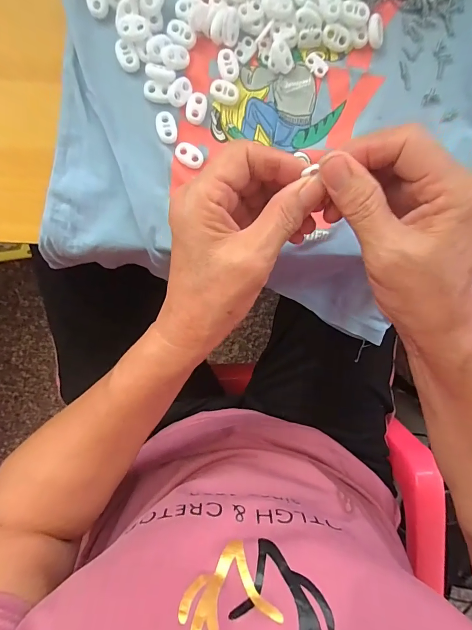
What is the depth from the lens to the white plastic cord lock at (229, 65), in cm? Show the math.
Edges: (225, 48), (231, 82)
Actual size across the view ≈ 2.6 cm
Apparent size = √((231 - 225)² + (82 - 48)²) = 35 px
Focal length ≈ 350 px
Distance = focal length × actual size / apparent size = 350 × 2.6 / 35 = 26.0 cm
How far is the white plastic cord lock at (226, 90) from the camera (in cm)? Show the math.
Edges: (209, 92), (239, 92)
Actual size across the view ≈ 2.3 cm
Apparent size = 239 - 209 = 30 px
Distance = focal length × actual size / apparent size = 350 × 2.3 / 30 = 26.8 cm
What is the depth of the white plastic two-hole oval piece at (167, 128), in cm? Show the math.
Edges: (162, 111), (170, 144)
Actual size across the view ≈ 2.6 cm
Apparent size = √((170 - 162)² + (144 - 111)²) = 34 px
Distance = focal length × actual size / apparent size = 350 × 2.6 / 34 = 26.8 cm
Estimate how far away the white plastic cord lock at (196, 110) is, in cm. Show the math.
Edges: (199, 92), (192, 124)
Actual size across the view ≈ 2.5 cm
Apparent size = √((199 - 192)² + (124 - 92)²) = 33 px
Distance = focal length × actual size / apparent size = 350 × 2.5 / 33 = 26.5 cm
